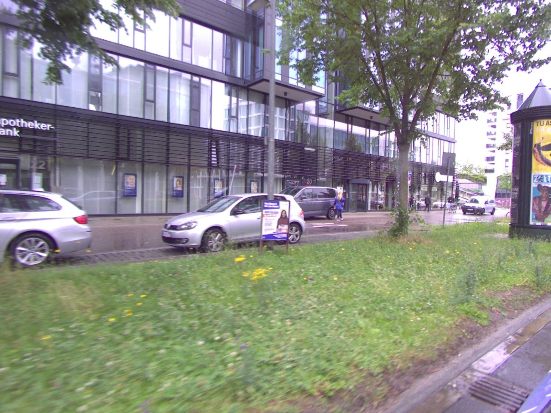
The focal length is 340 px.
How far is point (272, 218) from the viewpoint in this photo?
25.3ft

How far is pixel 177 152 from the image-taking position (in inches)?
783

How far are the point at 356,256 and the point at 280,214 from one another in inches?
76.0

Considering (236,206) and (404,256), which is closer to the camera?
(404,256)

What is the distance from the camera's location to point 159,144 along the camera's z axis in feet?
62.4

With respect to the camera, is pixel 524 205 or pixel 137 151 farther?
pixel 137 151

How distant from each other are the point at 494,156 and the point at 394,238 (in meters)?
82.8

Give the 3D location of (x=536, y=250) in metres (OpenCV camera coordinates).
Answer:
(6.01, 0.98, 7.69)

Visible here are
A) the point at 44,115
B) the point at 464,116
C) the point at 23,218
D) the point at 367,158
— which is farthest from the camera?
the point at 367,158

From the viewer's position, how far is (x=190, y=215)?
862 centimetres

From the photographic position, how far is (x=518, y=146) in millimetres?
11630

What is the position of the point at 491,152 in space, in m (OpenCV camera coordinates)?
(50.26, -12.05, 77.86)

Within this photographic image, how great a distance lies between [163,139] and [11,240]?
44.7ft

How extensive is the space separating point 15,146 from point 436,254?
55.9 feet

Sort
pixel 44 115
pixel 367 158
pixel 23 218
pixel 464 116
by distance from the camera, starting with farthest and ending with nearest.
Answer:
1. pixel 367 158
2. pixel 44 115
3. pixel 464 116
4. pixel 23 218

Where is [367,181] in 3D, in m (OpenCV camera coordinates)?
(7.87, -2.05, 28.86)

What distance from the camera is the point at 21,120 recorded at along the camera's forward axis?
617 inches

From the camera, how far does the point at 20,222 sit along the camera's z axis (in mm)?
6325

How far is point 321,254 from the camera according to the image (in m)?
7.66

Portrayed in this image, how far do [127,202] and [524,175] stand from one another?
1773 cm

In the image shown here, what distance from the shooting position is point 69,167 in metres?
16.4

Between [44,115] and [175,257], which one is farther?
[44,115]

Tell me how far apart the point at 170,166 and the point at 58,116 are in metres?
5.73
